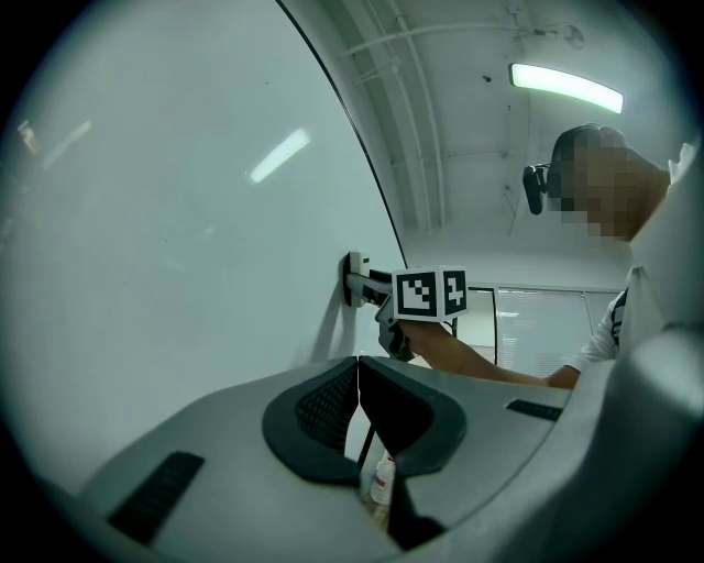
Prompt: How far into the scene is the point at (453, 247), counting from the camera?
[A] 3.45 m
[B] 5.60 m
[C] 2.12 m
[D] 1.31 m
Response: C

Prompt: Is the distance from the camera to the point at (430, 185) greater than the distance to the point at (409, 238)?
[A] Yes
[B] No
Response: B

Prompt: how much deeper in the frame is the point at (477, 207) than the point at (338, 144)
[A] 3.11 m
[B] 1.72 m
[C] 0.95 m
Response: B

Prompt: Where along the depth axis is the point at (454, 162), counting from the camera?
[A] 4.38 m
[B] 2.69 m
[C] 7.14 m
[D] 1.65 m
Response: D

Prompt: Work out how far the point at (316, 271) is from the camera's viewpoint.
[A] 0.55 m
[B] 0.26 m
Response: B

